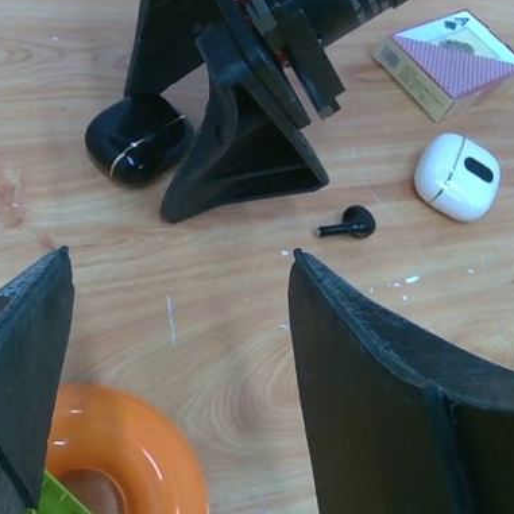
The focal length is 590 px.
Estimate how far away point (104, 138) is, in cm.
28.2
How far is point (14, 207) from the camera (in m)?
0.28
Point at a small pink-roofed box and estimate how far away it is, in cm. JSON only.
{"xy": [448, 61], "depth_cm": 38.5}
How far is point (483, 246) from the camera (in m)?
0.33
